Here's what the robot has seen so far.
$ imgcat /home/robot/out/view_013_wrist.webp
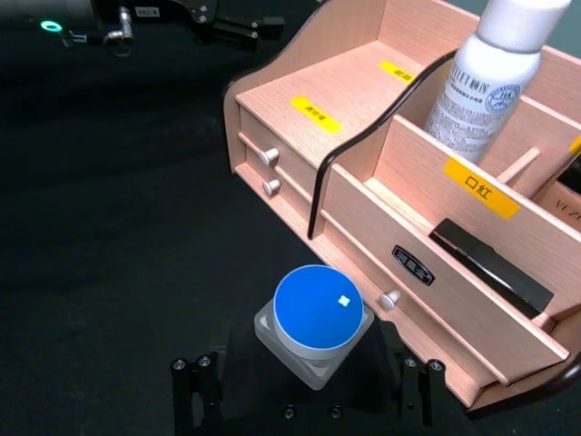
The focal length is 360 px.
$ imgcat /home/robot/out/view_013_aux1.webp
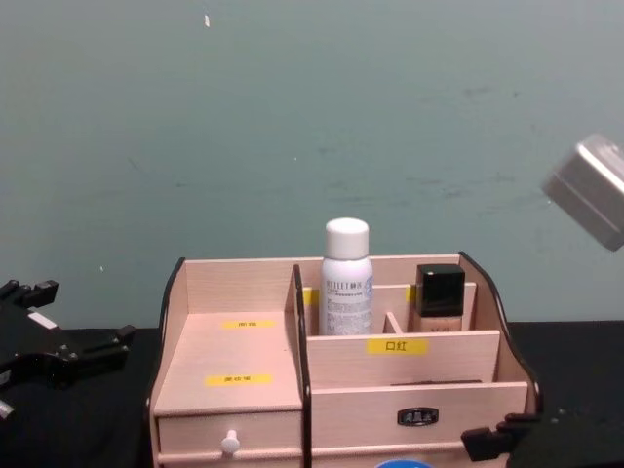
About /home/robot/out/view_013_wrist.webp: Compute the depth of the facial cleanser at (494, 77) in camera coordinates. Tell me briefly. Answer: About 193 mm.
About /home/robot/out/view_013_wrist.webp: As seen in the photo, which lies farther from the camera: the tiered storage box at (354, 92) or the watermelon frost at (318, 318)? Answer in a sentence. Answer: The tiered storage box is the more distant one.
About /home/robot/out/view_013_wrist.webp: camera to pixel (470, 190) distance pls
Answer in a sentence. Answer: I'd estimate 224 mm.
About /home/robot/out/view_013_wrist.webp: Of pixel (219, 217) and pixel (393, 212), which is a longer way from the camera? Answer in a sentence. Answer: Pixel (219, 217) is the farther one.
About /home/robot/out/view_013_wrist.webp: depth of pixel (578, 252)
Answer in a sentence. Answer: I'd estimate 189 mm.
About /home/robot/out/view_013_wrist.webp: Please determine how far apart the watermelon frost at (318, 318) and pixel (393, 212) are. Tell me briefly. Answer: Close to 76 mm.
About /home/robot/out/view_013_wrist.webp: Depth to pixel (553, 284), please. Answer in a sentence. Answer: It's roughly 210 mm from the lens.
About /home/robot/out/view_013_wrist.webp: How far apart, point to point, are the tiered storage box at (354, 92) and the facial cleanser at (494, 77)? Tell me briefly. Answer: About 125 mm apart.
